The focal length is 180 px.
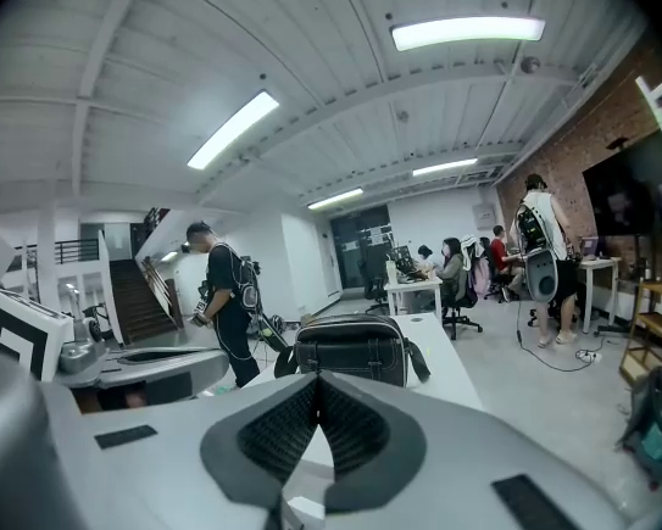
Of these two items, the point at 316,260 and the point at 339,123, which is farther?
the point at 316,260

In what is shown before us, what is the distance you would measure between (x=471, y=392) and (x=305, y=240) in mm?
4102

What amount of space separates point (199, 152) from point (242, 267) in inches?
52.38

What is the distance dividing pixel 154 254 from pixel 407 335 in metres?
6.651

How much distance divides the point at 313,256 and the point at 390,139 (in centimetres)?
289.2

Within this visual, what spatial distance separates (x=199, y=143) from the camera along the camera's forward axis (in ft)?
5.626

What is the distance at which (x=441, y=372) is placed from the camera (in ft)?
1.242

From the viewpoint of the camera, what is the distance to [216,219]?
4.163 m

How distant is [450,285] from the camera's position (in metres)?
1.922

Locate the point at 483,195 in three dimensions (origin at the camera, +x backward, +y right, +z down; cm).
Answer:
(-366.6, 363.8, -173.5)

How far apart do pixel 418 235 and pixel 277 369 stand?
458.3cm

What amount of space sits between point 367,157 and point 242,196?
2486 mm

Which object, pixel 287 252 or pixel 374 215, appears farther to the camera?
pixel 374 215

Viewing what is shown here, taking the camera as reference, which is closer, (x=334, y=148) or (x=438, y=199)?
(x=334, y=148)

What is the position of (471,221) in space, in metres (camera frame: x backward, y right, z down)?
(-3.815, 3.317, -1.100)

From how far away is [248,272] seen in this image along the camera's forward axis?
49.18 inches

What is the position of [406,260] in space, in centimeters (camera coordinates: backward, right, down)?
(-187.0, 79.0, -5.9)

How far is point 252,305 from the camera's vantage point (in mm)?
1214

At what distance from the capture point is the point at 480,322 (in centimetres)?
209.1

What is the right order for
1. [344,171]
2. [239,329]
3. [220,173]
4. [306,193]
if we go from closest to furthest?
[239,329] < [220,173] < [344,171] < [306,193]

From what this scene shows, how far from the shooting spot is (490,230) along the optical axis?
3.651m

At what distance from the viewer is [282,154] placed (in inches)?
98.97

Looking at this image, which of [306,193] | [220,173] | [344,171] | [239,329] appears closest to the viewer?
[239,329]
